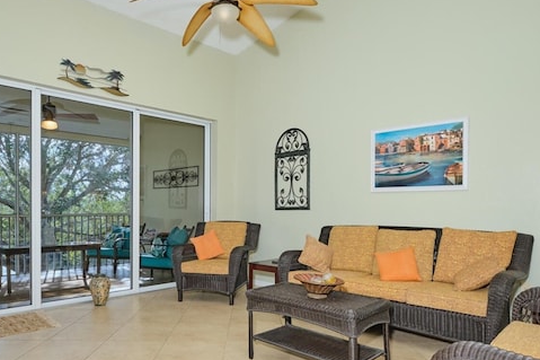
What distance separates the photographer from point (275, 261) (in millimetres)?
4646

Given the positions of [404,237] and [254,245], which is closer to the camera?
[404,237]

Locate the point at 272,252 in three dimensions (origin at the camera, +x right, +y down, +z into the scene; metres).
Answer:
(0.02, 0.96, 5.14)

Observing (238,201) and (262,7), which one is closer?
(262,7)

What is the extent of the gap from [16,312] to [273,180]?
3.22m

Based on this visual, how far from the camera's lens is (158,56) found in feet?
16.1

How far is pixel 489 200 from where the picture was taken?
3.54m

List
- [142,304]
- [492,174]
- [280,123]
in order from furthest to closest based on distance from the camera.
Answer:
1. [280,123]
2. [142,304]
3. [492,174]

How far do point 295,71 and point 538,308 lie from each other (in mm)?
3707

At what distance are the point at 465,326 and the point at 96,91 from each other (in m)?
4.18

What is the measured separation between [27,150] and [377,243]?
3.65 metres

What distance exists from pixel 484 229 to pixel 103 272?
4063mm

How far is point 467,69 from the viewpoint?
3.70 metres

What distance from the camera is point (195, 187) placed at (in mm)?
5501

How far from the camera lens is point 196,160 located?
5.53 m

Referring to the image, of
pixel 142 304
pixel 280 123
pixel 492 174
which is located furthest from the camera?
pixel 280 123

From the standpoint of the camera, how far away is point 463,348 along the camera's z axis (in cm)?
137

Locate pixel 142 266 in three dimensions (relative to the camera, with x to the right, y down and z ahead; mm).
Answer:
(-1620, 1101, 4852)

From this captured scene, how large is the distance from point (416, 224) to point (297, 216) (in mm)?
1471

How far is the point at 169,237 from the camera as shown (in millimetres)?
5060

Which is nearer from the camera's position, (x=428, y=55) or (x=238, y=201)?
(x=428, y=55)

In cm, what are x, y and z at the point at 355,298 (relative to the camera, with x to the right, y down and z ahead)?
(56, 78, 257)

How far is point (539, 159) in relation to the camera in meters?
3.32
